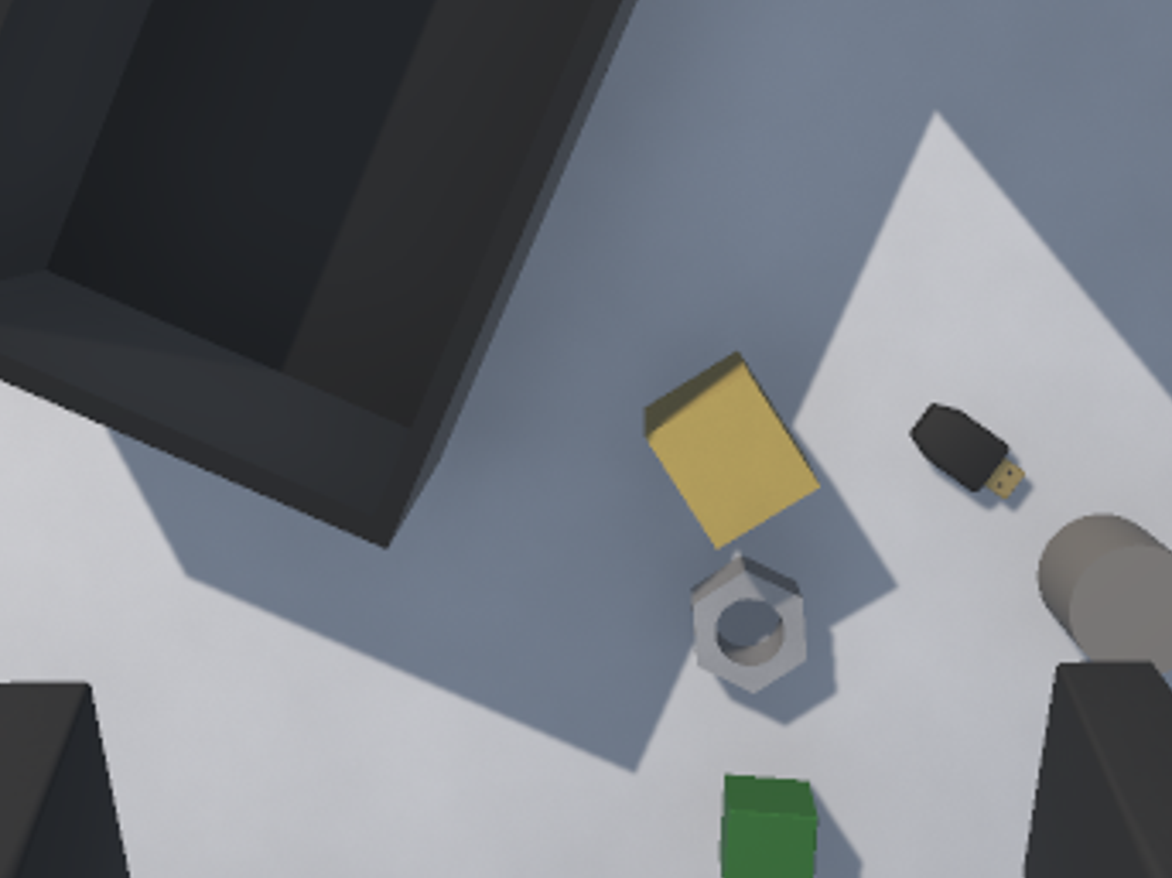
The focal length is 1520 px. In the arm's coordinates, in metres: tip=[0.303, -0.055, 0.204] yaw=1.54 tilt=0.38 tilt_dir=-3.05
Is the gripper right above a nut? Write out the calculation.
Nut: at (767, 654)
Where the gripper would land: (616, 348)
Offset right in the picture ≈ 0.034 m
Offset up in the picture ≈ -0.072 m
Picture right, in the arm's axes = (cos(yaw), sin(yaw)) = (cos(1.54), sin(1.54)) = (0.031, 1.000)
Picture up, in the arm's axes = (-sin(yaw), cos(yaw)) = (-1.000, 0.031)
Move = offset right × picture right + offset up × picture up = 0.034 × (0.031, 1.000) + (-0.072) × (-1.000, 0.031) = (0.073, 0.032) m
New position = tip + move = (0.303, -0.055) + (0.073, 0.032) = (0.376, -0.023) m
Distance to move = √(0.073² + 0.032²) = 0.080 m
Lined up (within 0.02 m)? 0.080 ≥ 0.02, so no
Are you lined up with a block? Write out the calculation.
Block: at (729, 449)
Where the gripper would land: (616, 348)
Offset right in the picture ≈ 0.025 m
Offset up in the picture ≈ -0.017 m
Picture right, in the arm's axes = (cos(yaw), sin(yaw)) = (cos(1.54), sin(1.54)) = (0.031, 1.000)
Picture up, in the arm's axes = (-sin(yaw), cos(yaw)) = (-1.000, 0.031)
Move = offset right × picture right + offset up × picture up = 0.025 × (0.031, 1.000) + (-0.017) × (-1.000, 0.031) = (0.018, 0.024) m
New position = tip + move = (0.303, -0.055) + (0.018, 0.024) = (0.321, -0.031) m
Distance to move = √(0.018² + 0.024²) = 0.030 m
Lined up (within 0.02 m)? 0.030 ≥ 0.02, so no
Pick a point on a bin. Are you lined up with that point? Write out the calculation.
Bin: at (298, 22)
Where the gripper would land: (616, 348)
Offset right in the picture ≈ -0.073 m
Offset up in the picture ≈ 0.080 m
Picture right, in the arm's axes = (cos(yaw), sin(yaw)) = (cos(1.54), sin(1.54)) = (0.031, 1.000)
Picture up, in the arm's axes = (-sin(yaw), cos(yaw)) = (-1.000, 0.031)
Move = offset right × picture right + offset up × picture up = -0.073 × (0.031, 1.000) + 0.080 × (-1.000, 0.031) = (-0.082, -0.071) m
New position = tip + move = (0.303, -0.055) + (-0.082, -0.071) = (0.221, -0.126) m
Distance to move = √((-0.082)² + (-0.071)²) = 0.108 m
Lined up (within 0.02 m)? 0.108 ≥ 0.02, so no
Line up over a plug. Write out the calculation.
Plug: at (965, 449)
Where the gripper would land: (616, 348)
Offset right in the picture ≈ 0.082 m
Offset up in the picture ≈ -0.023 m
Picture right, in the arm's axes = (cos(yaw), sin(yaw)) = (cos(1.54), sin(1.54)) = (0.031, 1.000)
Picture up, in the arm's axes = (-sin(yaw), cos(yaw)) = (-1.000, 0.031)
Move = offset right × picture right + offset up × picture up = 0.082 × (0.031, 1.000) + (-0.023) × (-1.000, 0.031) = (0.026, 0.081) m
New position = tip + move = (0.303, -0.055) + (0.026, 0.081) = (0.329, 0.026) m
Distance to move = √(0.026² + 0.081²) = 0.085 m
Lined up before moving (within 0.02 m)? 0.085 ≥ 0.02, so no
